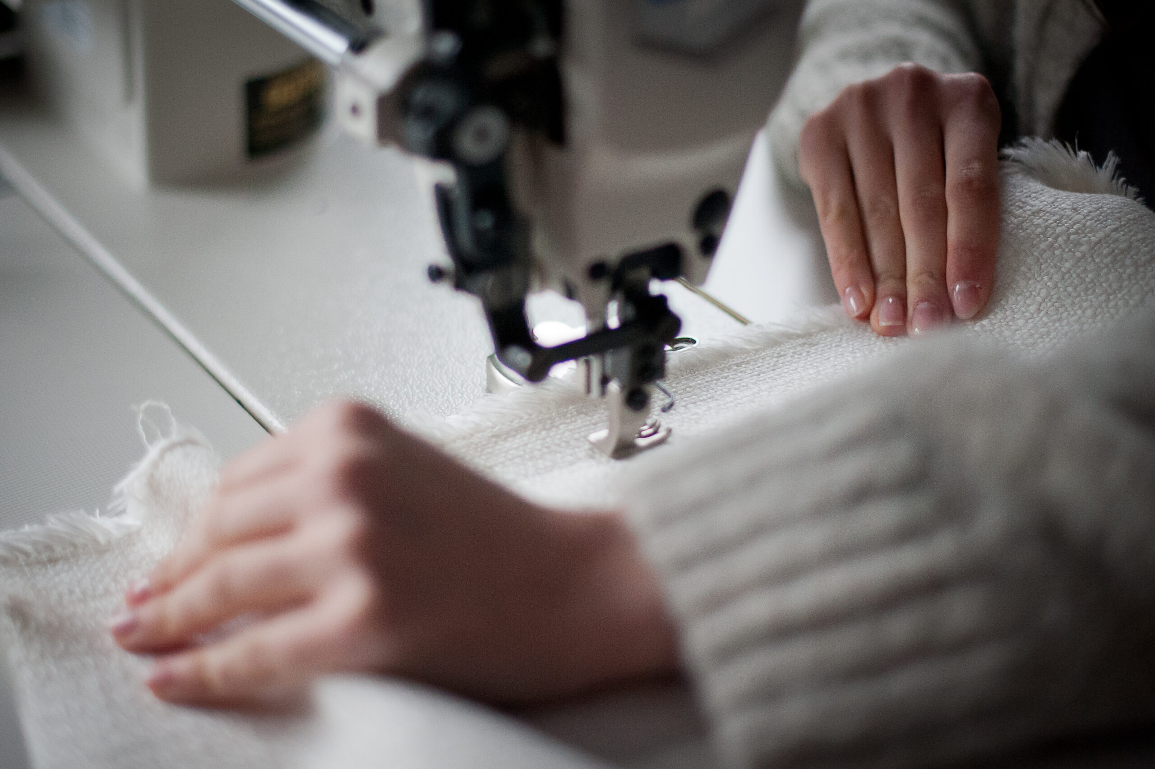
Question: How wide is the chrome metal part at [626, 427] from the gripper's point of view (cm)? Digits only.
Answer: 1.8

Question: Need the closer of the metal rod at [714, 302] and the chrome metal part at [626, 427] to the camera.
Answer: chrome metal part

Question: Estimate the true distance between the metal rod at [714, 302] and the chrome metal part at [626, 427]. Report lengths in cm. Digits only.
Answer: 11.3

